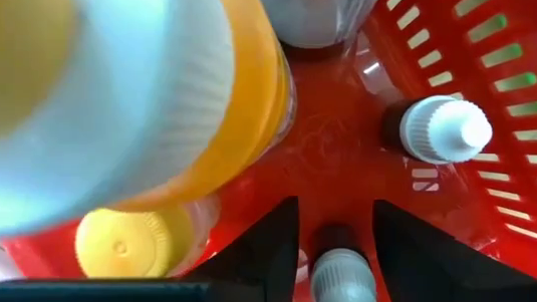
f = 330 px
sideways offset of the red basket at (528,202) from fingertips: Right 5.6 cm
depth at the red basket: 9.5 cm
